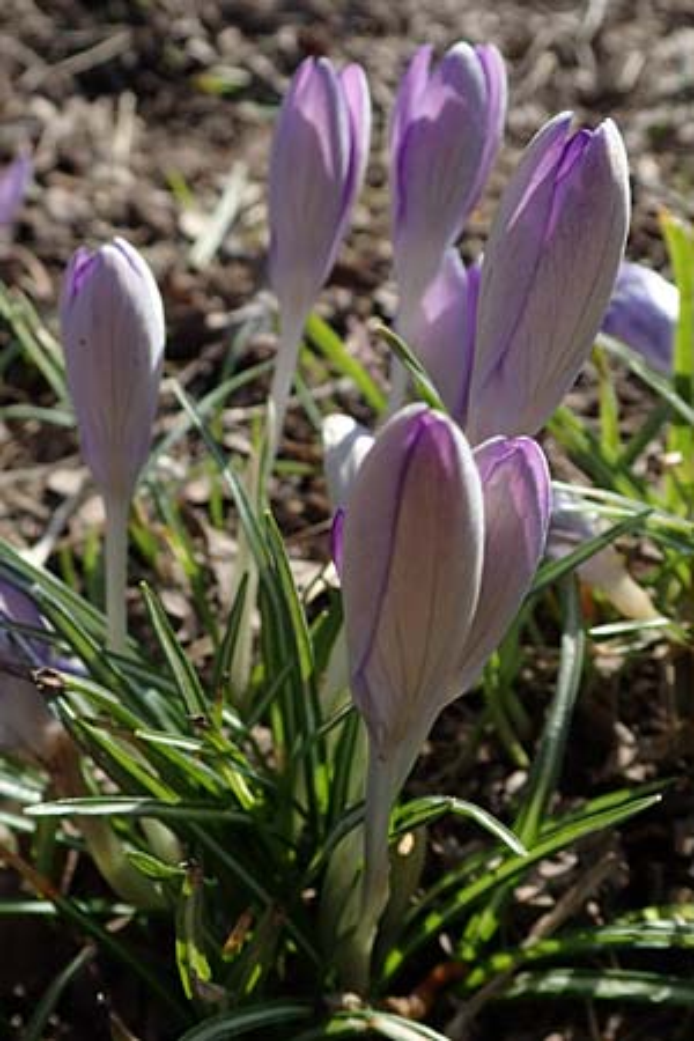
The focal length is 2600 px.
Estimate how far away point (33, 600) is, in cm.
47.7
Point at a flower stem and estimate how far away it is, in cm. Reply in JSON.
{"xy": [116, 570], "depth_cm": 47.5}
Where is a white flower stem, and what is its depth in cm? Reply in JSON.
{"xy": [371, 873], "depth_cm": 43.8}
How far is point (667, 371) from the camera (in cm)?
55.5
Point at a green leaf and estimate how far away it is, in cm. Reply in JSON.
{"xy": [505, 873], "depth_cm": 46.7}
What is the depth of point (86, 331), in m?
0.45
